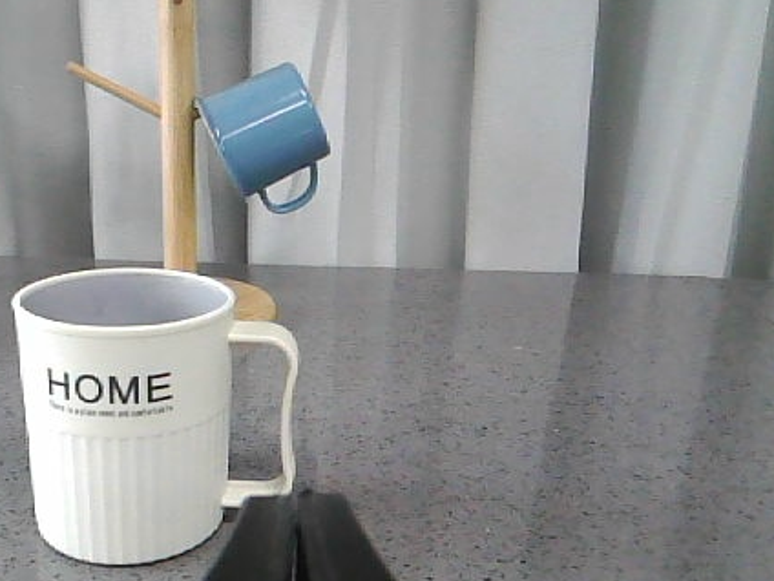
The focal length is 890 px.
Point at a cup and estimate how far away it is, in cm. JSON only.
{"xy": [128, 415], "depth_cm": 30.1}
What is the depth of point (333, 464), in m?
0.408
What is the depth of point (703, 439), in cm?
43.9
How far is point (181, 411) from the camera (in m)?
0.308
